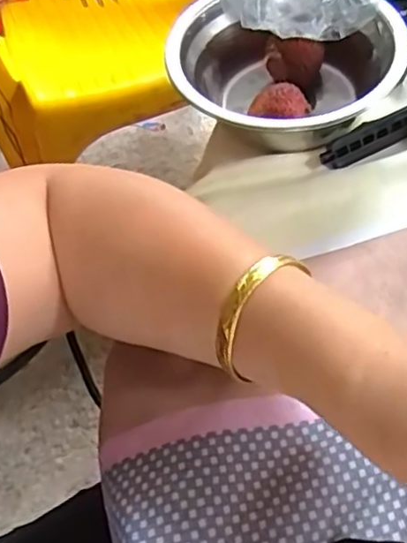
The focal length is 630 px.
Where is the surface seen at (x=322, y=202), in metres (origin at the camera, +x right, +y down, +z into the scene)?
(0.067, -0.039, 0.346)

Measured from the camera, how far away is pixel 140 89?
102.2 cm

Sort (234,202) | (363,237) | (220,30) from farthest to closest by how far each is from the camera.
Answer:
1. (220,30)
2. (234,202)
3. (363,237)

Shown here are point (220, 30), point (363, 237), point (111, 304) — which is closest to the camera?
point (111, 304)

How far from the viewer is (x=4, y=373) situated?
301 mm

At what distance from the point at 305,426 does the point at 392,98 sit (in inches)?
8.57

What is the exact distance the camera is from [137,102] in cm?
104.8

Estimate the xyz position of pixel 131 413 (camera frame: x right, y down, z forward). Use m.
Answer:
(-0.032, 0.065, 0.301)

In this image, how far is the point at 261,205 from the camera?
356mm

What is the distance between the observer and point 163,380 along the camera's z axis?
0.30 m

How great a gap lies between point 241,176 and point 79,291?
0.390 ft

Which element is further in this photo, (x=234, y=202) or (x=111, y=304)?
(x=234, y=202)

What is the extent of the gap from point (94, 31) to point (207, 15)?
0.99 metres

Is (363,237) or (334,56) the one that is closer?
(363,237)

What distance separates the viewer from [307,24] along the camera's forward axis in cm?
36.8

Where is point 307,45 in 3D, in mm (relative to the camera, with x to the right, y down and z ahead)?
(63, -137, 371)

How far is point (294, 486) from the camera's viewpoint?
0.26 meters

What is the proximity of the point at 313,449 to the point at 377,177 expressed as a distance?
158 millimetres

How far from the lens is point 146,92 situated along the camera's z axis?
3.366ft

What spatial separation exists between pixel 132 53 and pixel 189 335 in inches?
45.60

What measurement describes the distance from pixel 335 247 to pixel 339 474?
117 mm

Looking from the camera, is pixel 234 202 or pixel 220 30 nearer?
pixel 234 202

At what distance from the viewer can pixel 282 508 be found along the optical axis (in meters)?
0.26
